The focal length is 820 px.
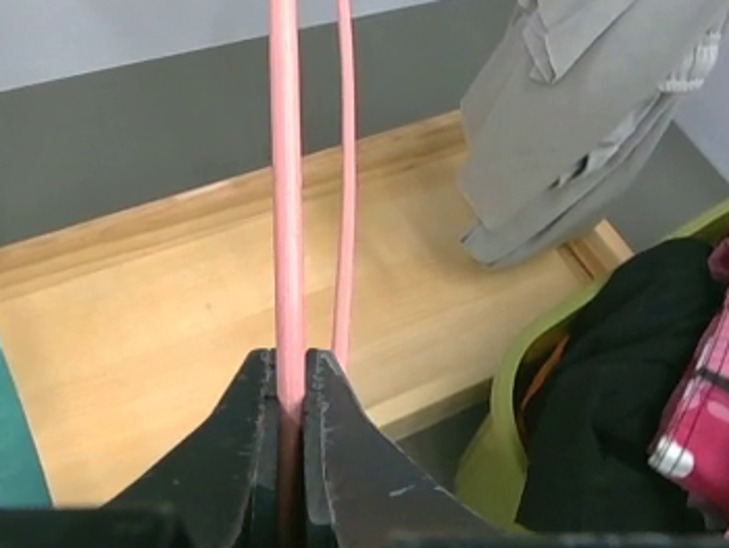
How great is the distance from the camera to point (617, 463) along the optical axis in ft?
1.396

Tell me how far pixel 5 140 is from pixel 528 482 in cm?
53.4

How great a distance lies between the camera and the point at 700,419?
1.467 feet

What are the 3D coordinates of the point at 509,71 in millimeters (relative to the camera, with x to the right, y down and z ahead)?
(95, -134, 548)

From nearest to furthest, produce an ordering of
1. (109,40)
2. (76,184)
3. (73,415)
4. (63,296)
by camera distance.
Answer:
(73,415), (63,296), (76,184), (109,40)

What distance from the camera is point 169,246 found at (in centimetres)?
66.2

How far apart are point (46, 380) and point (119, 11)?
347mm

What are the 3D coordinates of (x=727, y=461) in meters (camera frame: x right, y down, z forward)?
(0.185, 0.096, 0.433)

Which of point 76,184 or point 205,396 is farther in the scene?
point 76,184

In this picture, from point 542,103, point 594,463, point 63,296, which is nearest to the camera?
point 594,463

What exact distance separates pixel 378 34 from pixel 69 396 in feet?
1.650

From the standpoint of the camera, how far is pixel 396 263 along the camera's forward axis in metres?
0.697

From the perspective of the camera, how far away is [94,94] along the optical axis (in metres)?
0.742

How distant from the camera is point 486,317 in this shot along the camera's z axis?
686 millimetres

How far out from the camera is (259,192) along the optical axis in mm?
688

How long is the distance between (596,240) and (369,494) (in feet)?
2.158

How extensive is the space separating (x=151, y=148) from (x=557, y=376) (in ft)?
1.414

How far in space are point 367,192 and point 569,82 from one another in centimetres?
26.8

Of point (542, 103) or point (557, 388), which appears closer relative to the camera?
point (557, 388)

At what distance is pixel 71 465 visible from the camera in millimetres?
549

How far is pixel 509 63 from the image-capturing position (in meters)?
0.551

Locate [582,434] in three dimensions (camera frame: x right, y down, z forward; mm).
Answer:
(109, 81, 422)

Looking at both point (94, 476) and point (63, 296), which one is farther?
point (63, 296)
